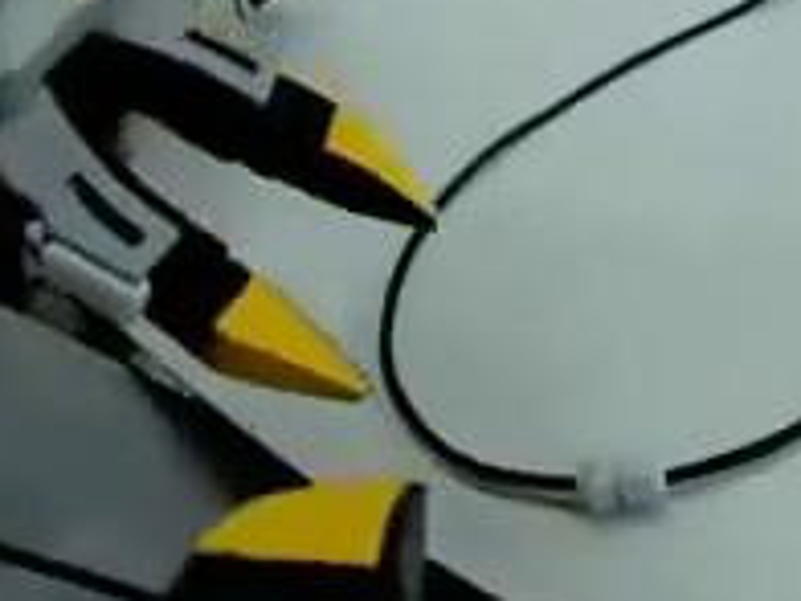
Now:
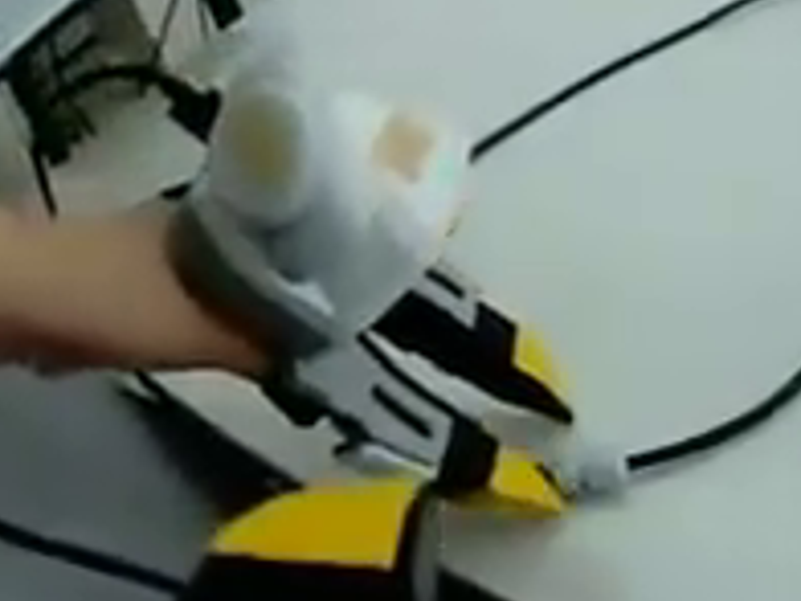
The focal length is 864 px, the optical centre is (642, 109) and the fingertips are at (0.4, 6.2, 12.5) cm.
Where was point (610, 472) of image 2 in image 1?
[648, 485]
